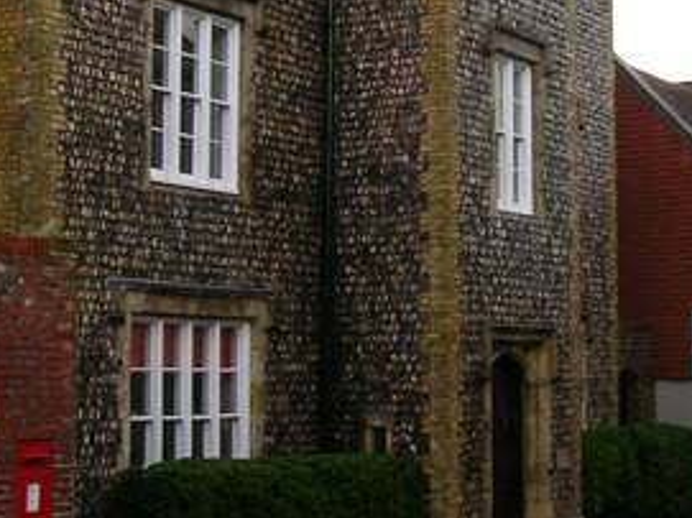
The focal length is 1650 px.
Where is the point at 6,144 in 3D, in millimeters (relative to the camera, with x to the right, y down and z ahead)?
(-3419, -1172, 17106)

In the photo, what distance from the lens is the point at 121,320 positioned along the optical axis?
17511 millimetres

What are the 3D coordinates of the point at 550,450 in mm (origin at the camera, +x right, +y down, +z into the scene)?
(2727, 2561, 22048)

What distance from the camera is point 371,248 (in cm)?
2044

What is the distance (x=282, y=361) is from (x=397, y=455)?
1.77 meters

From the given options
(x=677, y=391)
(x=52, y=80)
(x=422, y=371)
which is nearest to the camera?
(x=52, y=80)

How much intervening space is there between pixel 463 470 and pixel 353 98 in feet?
15.9

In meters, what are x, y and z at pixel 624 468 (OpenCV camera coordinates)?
(4.05, 3.06, 23.95)

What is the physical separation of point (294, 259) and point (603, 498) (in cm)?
633

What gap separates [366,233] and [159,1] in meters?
4.03

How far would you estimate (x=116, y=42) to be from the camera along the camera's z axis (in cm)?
1773

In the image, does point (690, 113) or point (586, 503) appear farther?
point (690, 113)

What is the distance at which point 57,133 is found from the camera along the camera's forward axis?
55.6 feet

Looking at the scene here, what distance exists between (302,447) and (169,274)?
10.1 ft

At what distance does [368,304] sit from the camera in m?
20.4

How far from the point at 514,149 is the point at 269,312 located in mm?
4469

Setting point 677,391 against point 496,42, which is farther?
point 677,391

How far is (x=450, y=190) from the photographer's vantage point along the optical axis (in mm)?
20053

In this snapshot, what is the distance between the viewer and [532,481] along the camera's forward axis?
2206 cm

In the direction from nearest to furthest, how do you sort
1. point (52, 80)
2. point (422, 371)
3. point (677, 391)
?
point (52, 80)
point (422, 371)
point (677, 391)

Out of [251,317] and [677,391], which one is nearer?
[251,317]

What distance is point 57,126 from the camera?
1693cm

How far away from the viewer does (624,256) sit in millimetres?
30344
